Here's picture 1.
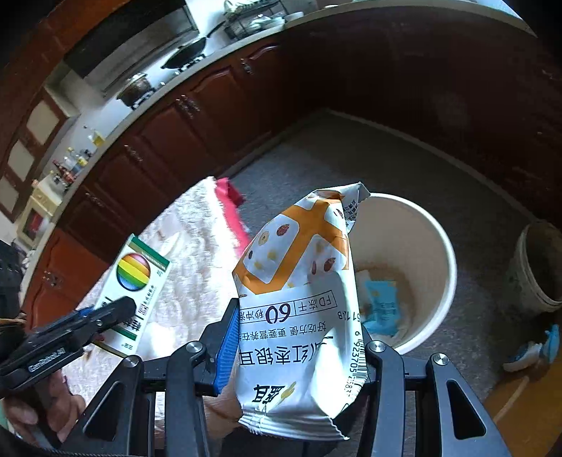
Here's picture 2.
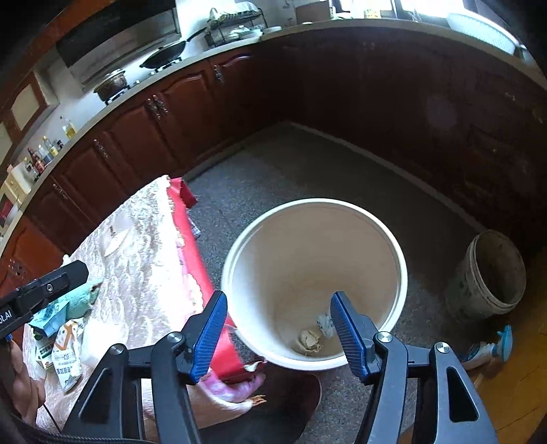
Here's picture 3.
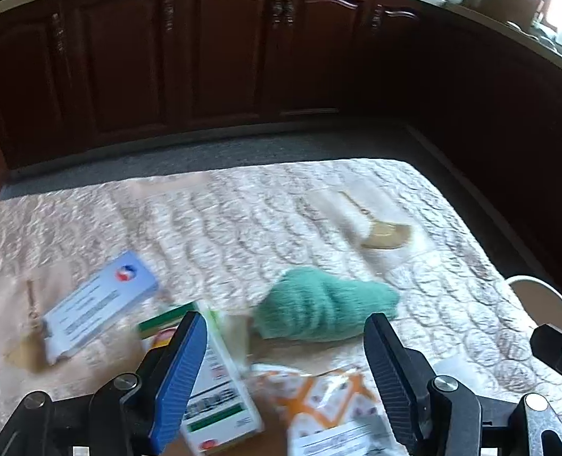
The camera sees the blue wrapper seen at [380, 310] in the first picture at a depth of 0.42 m.
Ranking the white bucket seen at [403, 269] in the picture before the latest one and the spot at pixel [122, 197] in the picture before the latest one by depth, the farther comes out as the spot at pixel [122, 197] in the picture before the latest one.
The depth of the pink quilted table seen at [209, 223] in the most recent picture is 0.34 m.
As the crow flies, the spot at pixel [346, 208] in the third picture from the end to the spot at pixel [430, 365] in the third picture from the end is 0.08 m.
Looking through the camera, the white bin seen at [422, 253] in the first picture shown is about 0.33 m away.
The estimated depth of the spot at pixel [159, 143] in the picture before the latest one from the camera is 1.08 m.
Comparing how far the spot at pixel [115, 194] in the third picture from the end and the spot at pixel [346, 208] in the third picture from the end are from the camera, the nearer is the spot at pixel [346, 208] in the third picture from the end.
